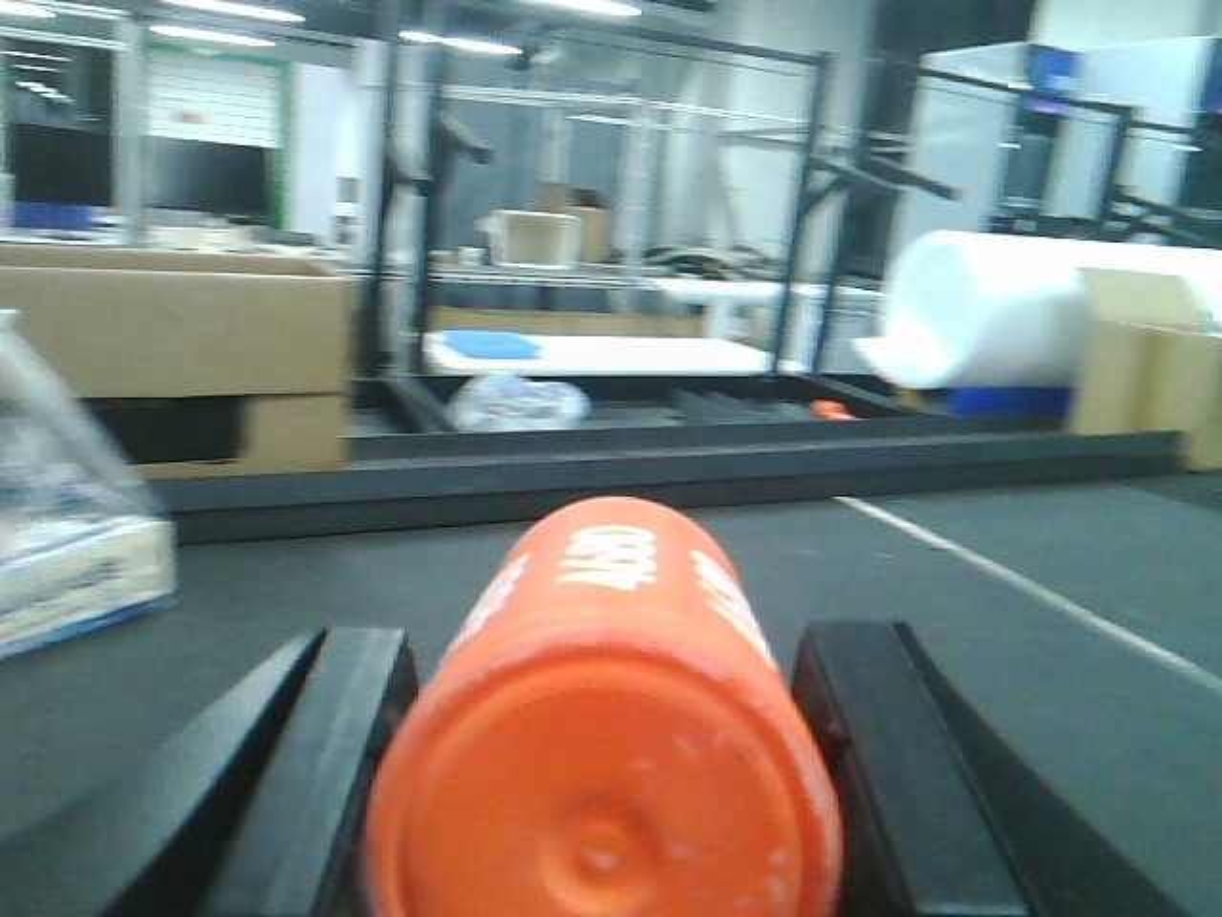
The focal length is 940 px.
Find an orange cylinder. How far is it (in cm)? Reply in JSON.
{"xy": [604, 755], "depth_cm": 8.7}
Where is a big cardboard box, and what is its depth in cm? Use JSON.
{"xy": [146, 329], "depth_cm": 97.7}
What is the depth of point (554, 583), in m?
0.11
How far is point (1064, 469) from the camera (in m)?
1.44
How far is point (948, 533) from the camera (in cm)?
112.8
